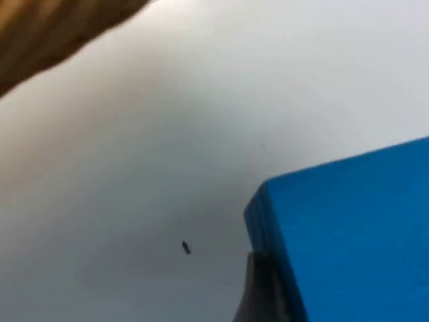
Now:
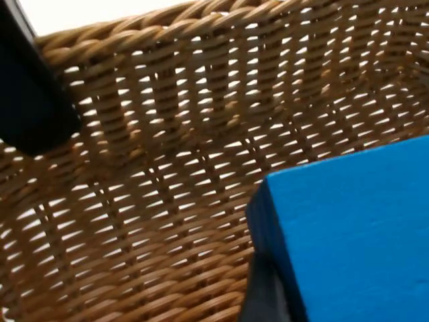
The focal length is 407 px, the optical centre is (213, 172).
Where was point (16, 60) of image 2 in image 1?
out of view
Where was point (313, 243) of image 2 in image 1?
moved
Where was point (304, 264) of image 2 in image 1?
moved
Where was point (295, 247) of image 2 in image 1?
moved
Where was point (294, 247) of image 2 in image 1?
moved
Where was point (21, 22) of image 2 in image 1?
out of view
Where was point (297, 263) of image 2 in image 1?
moved
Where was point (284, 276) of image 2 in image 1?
on the gripper
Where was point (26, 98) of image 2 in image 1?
out of view
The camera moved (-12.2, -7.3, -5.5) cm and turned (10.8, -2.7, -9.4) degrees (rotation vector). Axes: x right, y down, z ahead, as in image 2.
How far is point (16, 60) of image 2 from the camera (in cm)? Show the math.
Match in image 1: out of view, so can't triangulate
Depth by eye ≈ 12.7 cm
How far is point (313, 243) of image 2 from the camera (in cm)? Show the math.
Match in image 1: it moved, so can't triangulate
Depth by eye ≈ 9.6 cm
